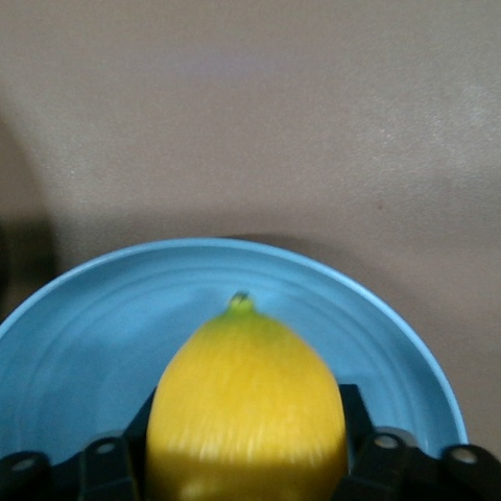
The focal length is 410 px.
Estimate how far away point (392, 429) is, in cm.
12.7
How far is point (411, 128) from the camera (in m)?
0.158
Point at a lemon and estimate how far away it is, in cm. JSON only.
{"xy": [245, 427], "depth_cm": 10.4}
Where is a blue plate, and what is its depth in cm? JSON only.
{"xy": [71, 364], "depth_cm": 15.5}
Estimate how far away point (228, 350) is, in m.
0.121
